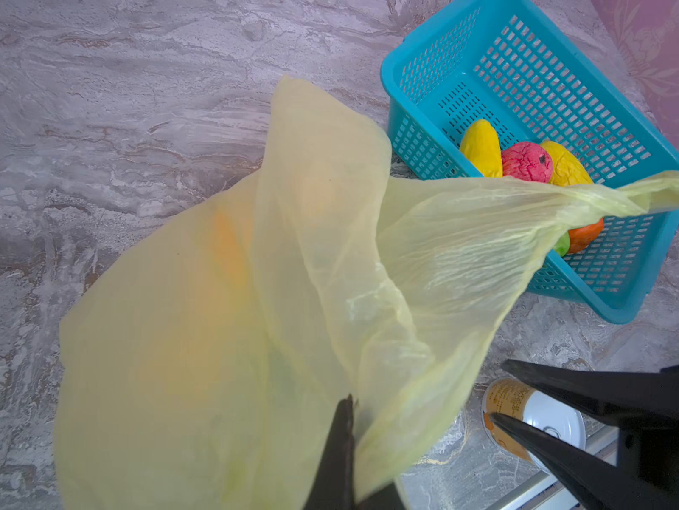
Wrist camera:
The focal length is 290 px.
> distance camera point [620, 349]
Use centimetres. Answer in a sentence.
It's 38.3 centimetres away.
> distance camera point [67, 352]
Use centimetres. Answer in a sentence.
It's 27.0 centimetres away.
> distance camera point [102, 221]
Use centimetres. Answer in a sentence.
It's 30.6 centimetres away.
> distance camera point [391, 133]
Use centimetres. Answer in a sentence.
It's 35.2 centimetres away.
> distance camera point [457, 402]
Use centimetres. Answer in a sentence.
It's 8.6 centimetres away.
